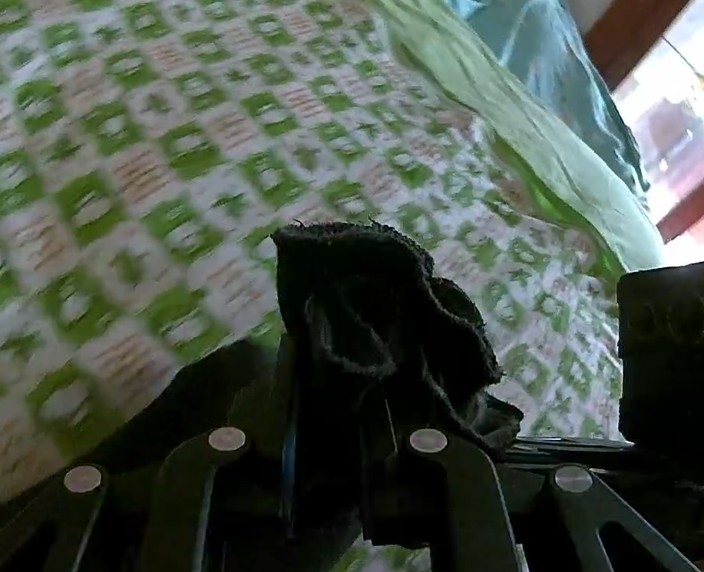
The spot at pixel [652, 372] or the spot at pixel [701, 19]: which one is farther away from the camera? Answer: The spot at pixel [701, 19] sits farther back.
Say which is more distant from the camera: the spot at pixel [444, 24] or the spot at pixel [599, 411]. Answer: The spot at pixel [444, 24] is further away.
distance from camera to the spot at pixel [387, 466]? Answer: I'd estimate 7.7 centimeters.
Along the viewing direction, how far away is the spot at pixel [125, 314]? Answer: Depth: 23.7 centimeters.
